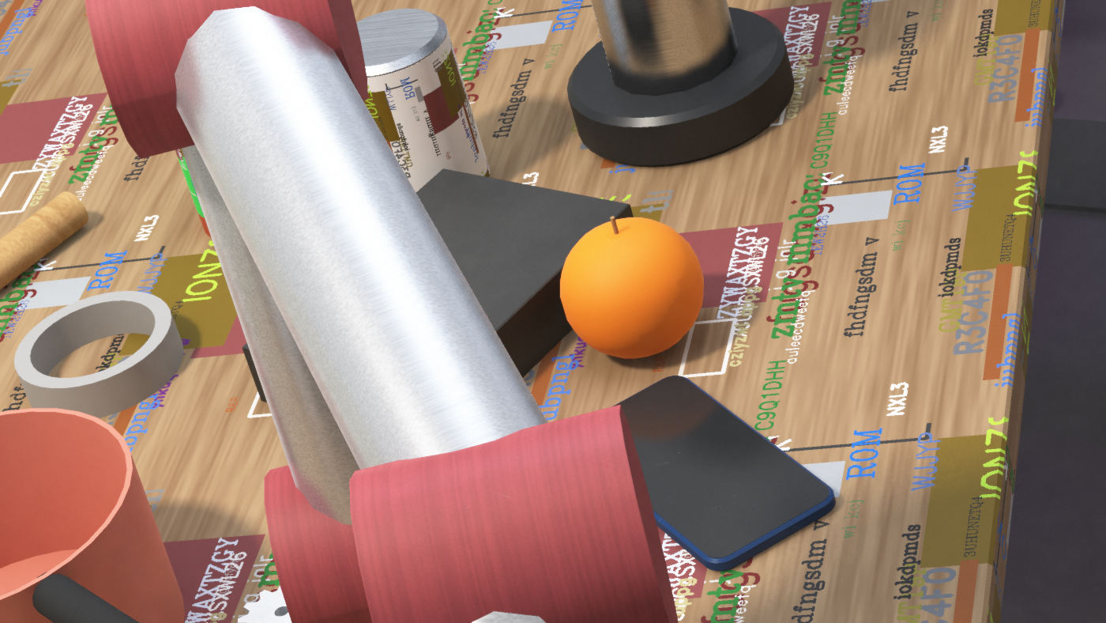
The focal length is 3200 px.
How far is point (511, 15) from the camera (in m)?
2.12
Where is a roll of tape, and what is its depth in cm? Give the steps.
Location: (89, 328)
Endpoints: (23, 386), (176, 325)
Size in the image = sqrt((176 - 23)^2 + (386 - 325)^2) = 165 px
True size ≈ 9.4 cm
Depth = focal length * true size / size in the image = 3200 * 9.4 / 165 = 182.3 cm
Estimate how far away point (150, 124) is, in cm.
128.1
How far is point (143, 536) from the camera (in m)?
1.61
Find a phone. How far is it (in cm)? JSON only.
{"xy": [717, 476], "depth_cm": 163.2}
